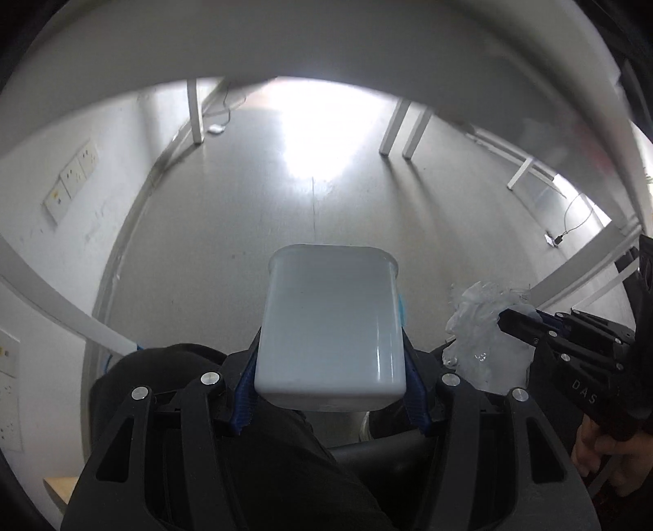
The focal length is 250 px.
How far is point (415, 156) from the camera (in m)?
1.36
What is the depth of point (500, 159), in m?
1.89
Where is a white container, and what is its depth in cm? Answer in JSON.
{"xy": [332, 343], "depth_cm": 8.3}
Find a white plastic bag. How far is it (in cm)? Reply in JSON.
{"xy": [493, 360], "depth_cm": 15.4}
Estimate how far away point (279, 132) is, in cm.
121.3
